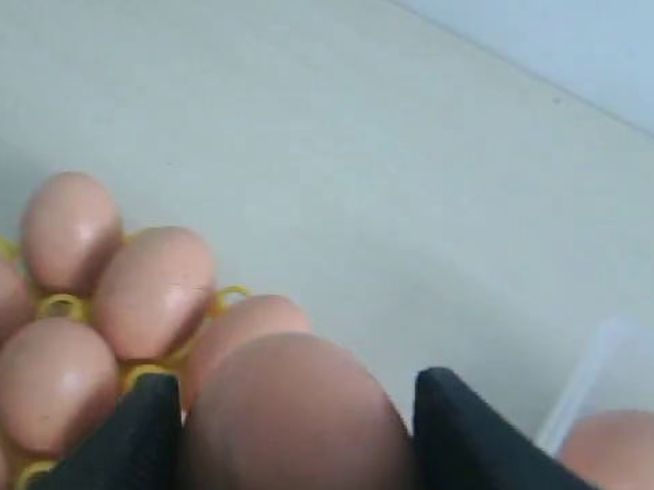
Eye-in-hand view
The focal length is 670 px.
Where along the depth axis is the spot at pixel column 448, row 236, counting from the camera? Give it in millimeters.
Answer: 364mm.
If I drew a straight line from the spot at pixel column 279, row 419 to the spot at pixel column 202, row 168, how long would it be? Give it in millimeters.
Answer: 288mm.
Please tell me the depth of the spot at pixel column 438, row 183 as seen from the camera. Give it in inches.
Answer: 15.2in.
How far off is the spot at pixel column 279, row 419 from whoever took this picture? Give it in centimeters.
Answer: 9.8cm.
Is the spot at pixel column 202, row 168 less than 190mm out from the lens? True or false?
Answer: False.
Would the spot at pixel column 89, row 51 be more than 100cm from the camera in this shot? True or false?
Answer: False.
